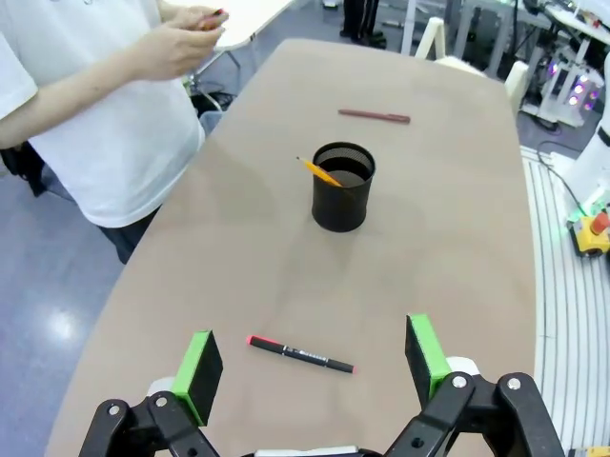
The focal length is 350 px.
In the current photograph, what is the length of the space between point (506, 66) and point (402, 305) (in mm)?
2646

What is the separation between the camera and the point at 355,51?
79.0cm

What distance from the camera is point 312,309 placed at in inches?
17.21

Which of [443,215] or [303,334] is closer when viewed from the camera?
[303,334]

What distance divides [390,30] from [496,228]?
9.998 ft

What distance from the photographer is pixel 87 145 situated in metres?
0.482

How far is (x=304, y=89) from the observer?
0.694 m

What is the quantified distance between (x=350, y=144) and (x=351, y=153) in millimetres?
14

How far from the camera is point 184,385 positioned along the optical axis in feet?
0.359

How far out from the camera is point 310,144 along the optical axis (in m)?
0.601

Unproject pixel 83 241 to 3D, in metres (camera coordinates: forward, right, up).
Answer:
(1.653, -1.242, -0.034)

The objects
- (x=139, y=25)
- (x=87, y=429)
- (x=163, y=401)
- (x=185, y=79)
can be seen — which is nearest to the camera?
(x=163, y=401)

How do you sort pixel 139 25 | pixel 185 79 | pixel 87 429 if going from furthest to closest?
pixel 185 79
pixel 139 25
pixel 87 429

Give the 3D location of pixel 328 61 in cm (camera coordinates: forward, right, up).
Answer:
(76.3, 5.3, 42.0)

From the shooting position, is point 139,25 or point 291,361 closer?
point 291,361

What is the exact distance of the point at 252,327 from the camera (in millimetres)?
425

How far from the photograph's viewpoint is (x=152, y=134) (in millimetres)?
573

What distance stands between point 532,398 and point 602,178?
0.822 metres

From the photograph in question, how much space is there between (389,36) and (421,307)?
3.046 m

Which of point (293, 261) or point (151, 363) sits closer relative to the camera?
point (151, 363)

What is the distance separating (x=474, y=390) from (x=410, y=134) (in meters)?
0.591

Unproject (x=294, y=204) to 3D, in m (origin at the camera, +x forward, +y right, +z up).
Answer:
(0.530, -0.017, 0.048)

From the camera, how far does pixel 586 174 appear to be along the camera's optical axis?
0.637m
